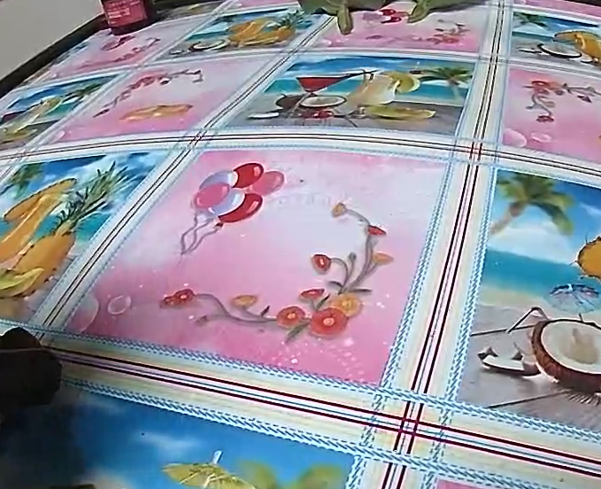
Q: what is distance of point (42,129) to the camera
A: around 387mm
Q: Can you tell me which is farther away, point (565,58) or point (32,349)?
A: point (565,58)
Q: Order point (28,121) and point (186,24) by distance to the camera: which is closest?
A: point (28,121)
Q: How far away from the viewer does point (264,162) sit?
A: around 266mm
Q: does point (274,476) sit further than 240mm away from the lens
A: no
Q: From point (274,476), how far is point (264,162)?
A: around 166mm
